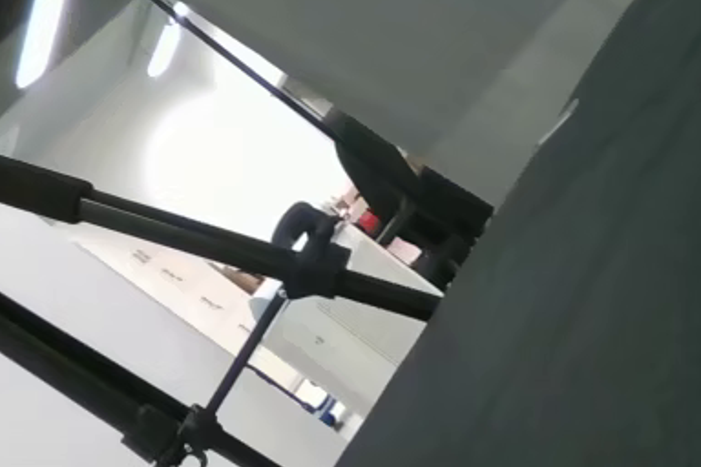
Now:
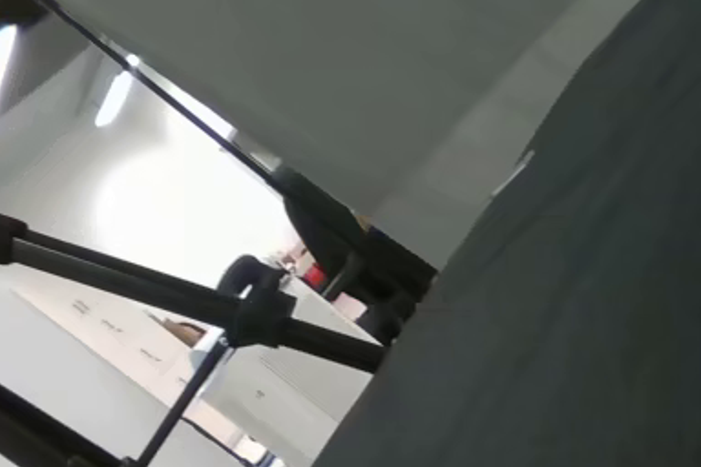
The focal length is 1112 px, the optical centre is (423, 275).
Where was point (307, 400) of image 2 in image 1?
[365, 345]
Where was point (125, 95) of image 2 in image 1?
[175, 44]
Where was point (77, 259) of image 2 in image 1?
[140, 217]
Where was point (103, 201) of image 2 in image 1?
[154, 150]
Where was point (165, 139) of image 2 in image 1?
[214, 87]
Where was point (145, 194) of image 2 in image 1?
[198, 142]
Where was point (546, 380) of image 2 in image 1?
[587, 332]
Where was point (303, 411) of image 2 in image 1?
[362, 356]
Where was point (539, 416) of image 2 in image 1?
[580, 367]
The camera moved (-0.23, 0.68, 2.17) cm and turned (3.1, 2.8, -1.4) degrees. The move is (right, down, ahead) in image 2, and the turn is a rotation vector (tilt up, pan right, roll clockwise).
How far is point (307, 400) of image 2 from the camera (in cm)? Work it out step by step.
Match in image 1: (365, 345)
Lens distortion: small
Without the rotation = (365, 345) rotated by (-3.1, -2.8, 1.4) degrees = (307, 404)
Parallax in y = 404 − 400 = 4 px, too small to triangulate
Depth by eye ≈ 266.3 cm
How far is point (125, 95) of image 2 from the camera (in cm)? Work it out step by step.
Match in image 1: (175, 44)
Lens distortion: small
Without the rotation = (175, 44) rotated by (-3.1, -2.8, 1.4) degrees = (125, 97)
Parallax in y = 97 − 95 = 2 px, too small to triangulate
Depth by eye ≈ 698.6 cm
